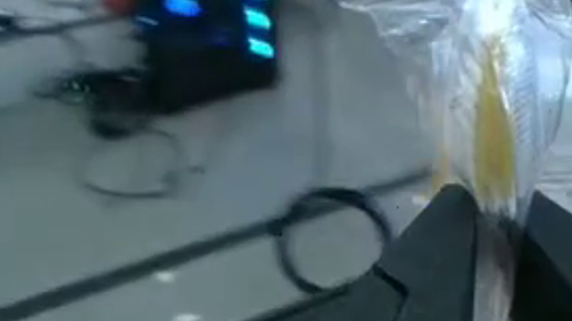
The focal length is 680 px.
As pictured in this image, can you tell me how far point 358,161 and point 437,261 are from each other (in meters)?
2.095

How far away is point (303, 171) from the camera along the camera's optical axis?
215.3 centimetres

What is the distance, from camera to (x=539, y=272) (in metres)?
0.079

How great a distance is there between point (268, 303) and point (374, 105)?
0.988 m

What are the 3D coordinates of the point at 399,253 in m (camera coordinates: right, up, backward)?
(0.014, -0.011, -0.080)

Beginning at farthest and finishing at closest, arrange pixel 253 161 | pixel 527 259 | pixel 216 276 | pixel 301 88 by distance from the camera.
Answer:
pixel 301 88 → pixel 253 161 → pixel 216 276 → pixel 527 259

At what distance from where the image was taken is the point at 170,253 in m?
1.912

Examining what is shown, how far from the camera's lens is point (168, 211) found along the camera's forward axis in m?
2.064

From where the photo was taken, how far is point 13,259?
197.7cm

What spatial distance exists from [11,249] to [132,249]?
33.0 cm

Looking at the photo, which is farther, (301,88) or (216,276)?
(301,88)

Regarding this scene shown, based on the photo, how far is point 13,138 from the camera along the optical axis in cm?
252.1

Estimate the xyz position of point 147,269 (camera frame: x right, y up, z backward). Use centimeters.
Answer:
(-34.0, -27.4, -186.9)

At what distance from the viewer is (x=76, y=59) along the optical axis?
282.9 cm

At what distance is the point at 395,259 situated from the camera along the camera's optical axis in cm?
7.9

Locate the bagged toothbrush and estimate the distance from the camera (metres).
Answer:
[489,171], 0.094 metres

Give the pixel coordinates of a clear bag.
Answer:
(479, 63)

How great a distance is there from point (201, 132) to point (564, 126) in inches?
84.98

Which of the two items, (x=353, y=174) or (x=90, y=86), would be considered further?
(x=90, y=86)
